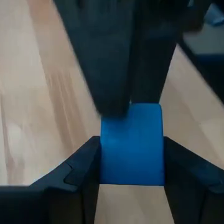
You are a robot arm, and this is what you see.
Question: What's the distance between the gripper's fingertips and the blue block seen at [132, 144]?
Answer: 18 mm

